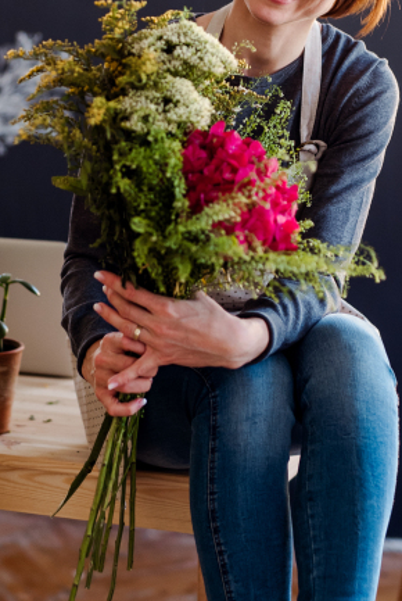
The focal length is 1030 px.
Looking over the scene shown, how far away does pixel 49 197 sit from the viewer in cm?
320

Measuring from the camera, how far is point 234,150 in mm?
1151

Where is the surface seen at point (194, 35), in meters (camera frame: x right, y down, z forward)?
(-0.01, -0.32, 1.22)

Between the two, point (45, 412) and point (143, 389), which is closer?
point (143, 389)

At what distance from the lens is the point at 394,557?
9.50 ft

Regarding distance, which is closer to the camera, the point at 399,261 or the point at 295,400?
the point at 295,400

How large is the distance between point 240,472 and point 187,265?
275 mm

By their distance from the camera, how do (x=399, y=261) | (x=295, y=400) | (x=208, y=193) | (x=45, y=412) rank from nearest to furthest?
(x=208, y=193), (x=295, y=400), (x=45, y=412), (x=399, y=261)

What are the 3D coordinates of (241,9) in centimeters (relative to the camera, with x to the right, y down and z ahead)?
(7, -48, 166)

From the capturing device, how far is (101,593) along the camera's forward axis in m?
2.61

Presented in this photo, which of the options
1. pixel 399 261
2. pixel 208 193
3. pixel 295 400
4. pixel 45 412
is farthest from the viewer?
pixel 399 261

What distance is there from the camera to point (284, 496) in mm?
1278

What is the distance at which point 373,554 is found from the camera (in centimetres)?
121

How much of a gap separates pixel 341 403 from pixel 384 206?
169 centimetres

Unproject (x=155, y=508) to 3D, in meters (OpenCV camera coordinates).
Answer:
(-0.06, 0.30, 1.48)

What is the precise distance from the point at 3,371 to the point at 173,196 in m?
0.54

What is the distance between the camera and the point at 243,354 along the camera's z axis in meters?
1.27

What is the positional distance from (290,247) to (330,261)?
9 centimetres

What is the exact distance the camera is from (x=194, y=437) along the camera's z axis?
1320mm

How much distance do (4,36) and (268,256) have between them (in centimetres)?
228

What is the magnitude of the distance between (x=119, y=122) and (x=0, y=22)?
217 cm

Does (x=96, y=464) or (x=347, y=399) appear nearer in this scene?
(x=347, y=399)

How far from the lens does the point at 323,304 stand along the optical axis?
1.40m
